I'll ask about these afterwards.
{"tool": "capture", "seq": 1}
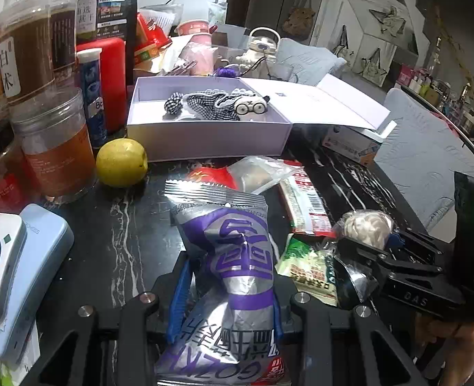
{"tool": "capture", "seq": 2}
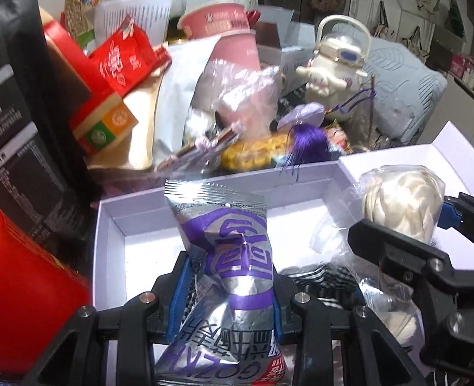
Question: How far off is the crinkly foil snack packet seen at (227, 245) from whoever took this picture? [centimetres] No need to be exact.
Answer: ~9 centimeters

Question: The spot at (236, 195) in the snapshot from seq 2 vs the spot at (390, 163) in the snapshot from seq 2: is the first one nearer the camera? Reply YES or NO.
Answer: YES

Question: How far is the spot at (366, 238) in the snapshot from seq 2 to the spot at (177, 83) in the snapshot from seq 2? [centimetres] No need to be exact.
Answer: ~20 centimeters

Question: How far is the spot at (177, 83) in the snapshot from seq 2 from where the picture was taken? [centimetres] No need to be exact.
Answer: ~18 centimeters

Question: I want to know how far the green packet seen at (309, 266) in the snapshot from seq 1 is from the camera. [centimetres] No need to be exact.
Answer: ~18 centimeters

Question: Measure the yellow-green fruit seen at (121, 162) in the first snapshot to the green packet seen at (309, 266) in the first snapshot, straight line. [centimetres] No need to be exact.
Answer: ~21 centimeters

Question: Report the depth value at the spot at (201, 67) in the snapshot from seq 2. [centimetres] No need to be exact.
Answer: ~17 centimeters

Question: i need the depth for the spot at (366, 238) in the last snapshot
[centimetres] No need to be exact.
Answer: ~8 centimeters

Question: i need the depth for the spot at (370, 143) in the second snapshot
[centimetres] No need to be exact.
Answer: ~23 centimeters

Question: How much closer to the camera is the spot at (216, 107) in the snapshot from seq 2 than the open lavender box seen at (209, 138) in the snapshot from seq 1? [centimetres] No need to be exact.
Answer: 9 centimeters

